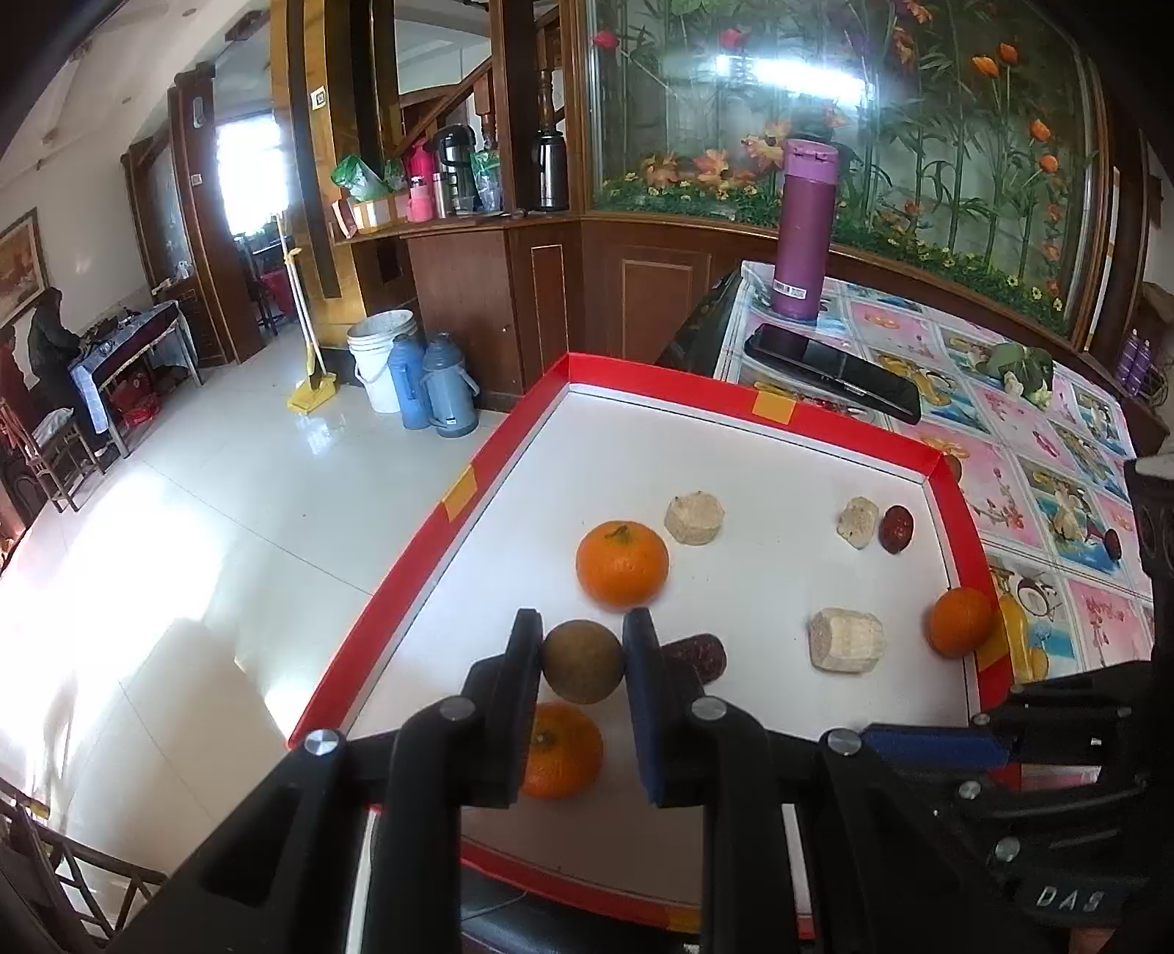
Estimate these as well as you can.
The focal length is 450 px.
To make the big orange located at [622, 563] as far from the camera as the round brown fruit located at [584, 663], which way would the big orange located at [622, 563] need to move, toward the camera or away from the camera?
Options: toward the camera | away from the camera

toward the camera

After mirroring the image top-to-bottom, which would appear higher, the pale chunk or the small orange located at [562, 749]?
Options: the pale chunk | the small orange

the small orange

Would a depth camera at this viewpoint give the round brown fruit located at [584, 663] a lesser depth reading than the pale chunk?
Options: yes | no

yes

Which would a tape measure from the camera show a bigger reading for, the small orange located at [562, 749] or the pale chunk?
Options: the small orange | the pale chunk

the pale chunk

